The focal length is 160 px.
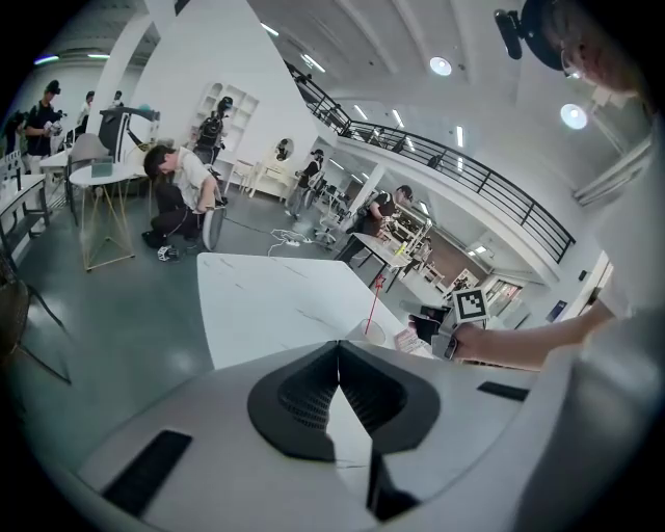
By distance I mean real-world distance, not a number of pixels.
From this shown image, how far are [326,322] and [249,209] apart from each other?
2.830 m

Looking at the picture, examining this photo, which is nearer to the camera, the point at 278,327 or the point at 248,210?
the point at 278,327

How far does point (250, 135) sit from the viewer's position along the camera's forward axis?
235.4 centimetres

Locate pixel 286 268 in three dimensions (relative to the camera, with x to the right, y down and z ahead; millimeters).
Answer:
(-177, 14, 556)

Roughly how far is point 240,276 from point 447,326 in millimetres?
517

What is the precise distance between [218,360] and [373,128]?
6.656 metres

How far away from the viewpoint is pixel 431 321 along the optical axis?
1.006ft

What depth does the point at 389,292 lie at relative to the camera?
3.052m

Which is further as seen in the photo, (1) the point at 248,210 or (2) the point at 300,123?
(2) the point at 300,123

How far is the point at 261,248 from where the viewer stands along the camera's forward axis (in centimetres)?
187.5

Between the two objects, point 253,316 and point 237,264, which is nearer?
point 253,316

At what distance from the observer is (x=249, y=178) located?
9.529 ft

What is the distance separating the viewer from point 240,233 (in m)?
1.879

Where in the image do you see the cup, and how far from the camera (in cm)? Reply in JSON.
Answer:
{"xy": [371, 334], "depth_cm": 38.3}

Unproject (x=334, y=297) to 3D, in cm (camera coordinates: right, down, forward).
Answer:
(-0.4, 12.3, 57.9)

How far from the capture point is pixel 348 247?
1.950 m

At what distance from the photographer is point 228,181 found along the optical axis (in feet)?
8.081

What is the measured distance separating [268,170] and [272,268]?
3283 millimetres
